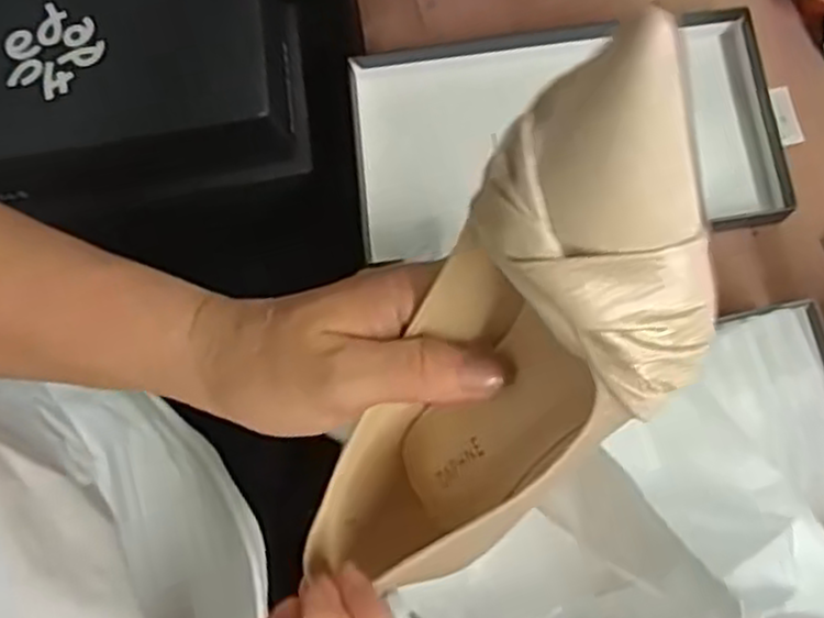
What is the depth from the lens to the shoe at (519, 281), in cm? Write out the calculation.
Opposite edges: (673, 18), (380, 594)
Physical size across the view: about 20.1 cm
Apparent size = sqrt((673 - 380)^2 + (594 - 18)^2) = 646 px
Focal length: about 810 px
Depth = focal length * physical size / apparent size = 810 * 20.1 / 646 = 25.2 cm
